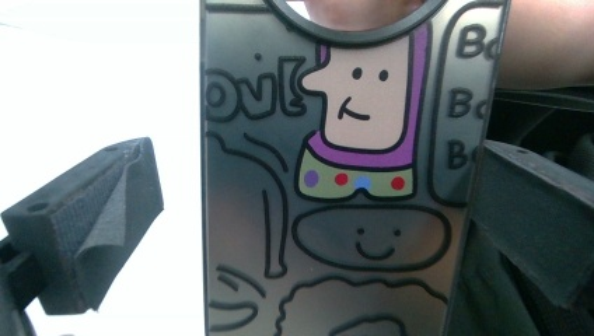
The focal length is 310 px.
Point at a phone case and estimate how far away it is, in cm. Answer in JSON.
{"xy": [345, 114], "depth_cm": 8.6}
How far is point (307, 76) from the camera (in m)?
0.083
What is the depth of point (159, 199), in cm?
8.5
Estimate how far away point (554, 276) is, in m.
0.063
